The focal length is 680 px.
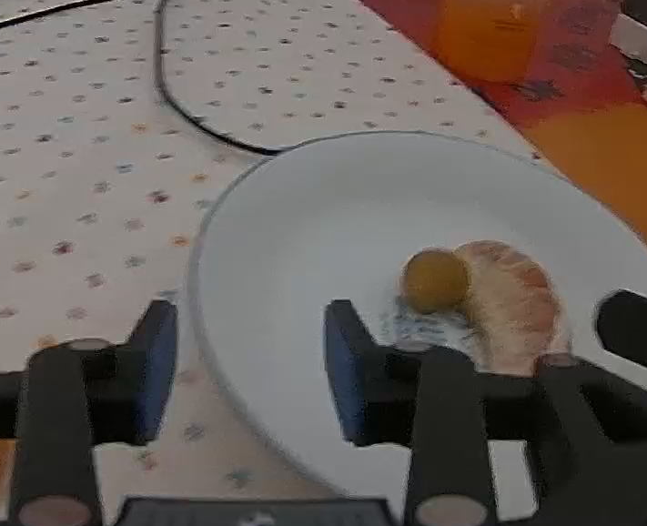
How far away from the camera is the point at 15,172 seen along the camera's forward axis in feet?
1.012

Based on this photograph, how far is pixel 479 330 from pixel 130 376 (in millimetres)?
197

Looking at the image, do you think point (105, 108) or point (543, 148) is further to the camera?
point (543, 148)

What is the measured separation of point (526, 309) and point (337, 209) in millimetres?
94

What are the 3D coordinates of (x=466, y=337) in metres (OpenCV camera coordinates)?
(0.060, 0.032, 0.278)

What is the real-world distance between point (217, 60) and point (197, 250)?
0.221m

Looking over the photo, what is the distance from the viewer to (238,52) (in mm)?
439

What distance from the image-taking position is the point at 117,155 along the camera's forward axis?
13.08 inches

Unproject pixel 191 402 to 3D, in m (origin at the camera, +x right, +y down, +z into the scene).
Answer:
(-0.047, 0.051, 0.240)

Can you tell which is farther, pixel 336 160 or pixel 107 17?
pixel 107 17

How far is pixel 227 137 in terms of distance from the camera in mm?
349

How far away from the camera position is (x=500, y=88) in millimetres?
472

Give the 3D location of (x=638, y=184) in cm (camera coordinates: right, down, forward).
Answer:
(20.8, -4.5, 41.1)

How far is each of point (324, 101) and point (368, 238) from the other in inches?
5.42

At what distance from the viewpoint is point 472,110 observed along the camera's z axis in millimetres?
417

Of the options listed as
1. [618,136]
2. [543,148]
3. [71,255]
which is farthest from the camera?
[618,136]

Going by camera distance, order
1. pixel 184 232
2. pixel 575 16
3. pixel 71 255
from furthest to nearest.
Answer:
pixel 575 16, pixel 184 232, pixel 71 255

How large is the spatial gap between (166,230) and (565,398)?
23.8 cm

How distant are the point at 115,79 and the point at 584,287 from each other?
28.9cm

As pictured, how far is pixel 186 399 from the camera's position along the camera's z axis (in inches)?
9.45

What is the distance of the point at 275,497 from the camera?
218 mm

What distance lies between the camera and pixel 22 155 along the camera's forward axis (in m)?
0.319

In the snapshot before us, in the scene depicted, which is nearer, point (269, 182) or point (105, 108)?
point (269, 182)
